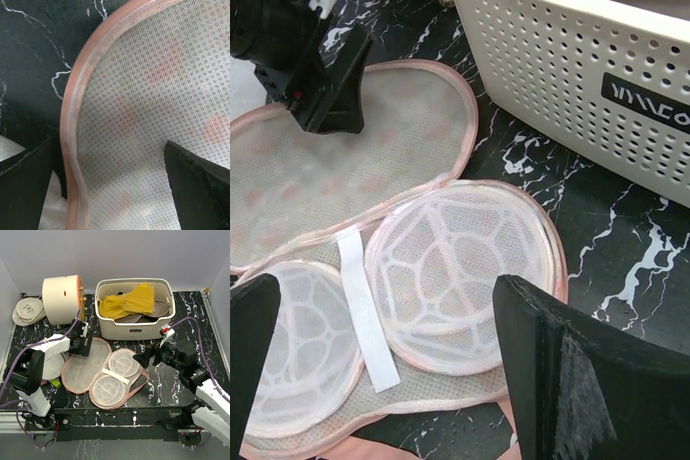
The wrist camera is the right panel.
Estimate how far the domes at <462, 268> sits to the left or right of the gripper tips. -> right by 5.1 centimeters
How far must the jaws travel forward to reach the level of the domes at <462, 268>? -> approximately 9.9 centimeters
